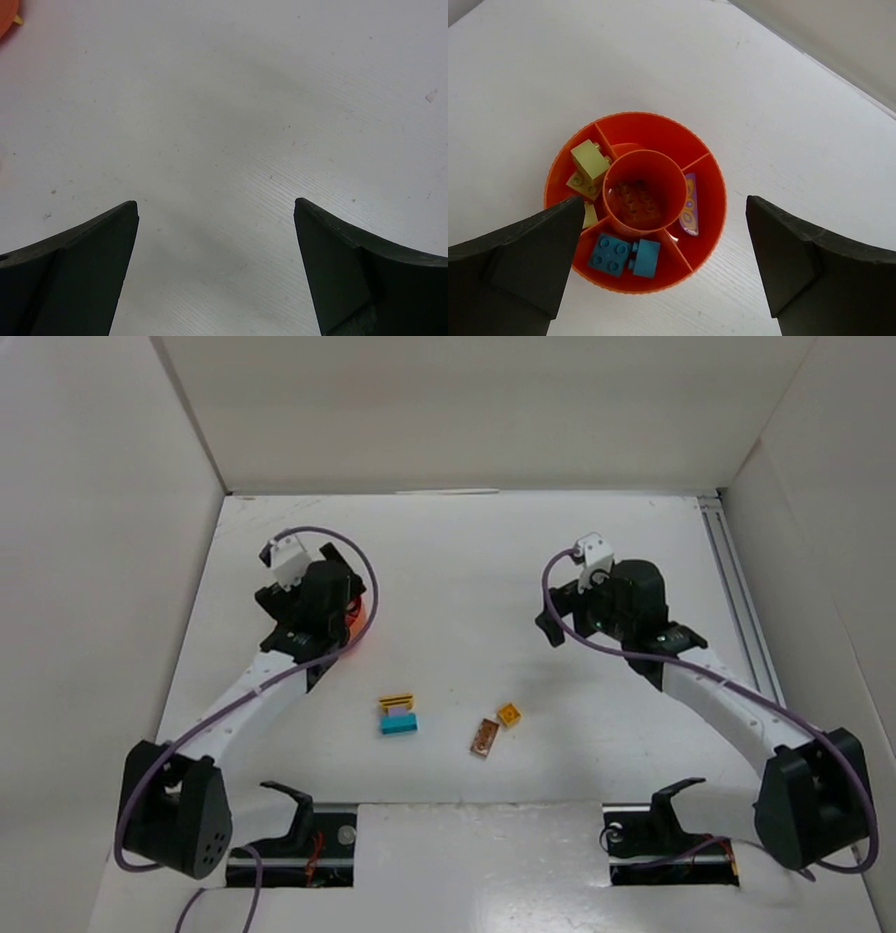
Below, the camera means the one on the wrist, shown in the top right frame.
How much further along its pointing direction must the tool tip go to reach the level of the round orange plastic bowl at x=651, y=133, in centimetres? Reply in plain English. Depth-wise, along the approach, the round orange plastic bowl at x=651, y=133 lies in front of the fingers by 11.9 centimetres.
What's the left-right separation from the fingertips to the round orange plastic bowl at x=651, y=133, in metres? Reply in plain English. The left/right gap between the gripper fingers and the round orange plastic bowl at x=651, y=133 measures 0.017 metres left.
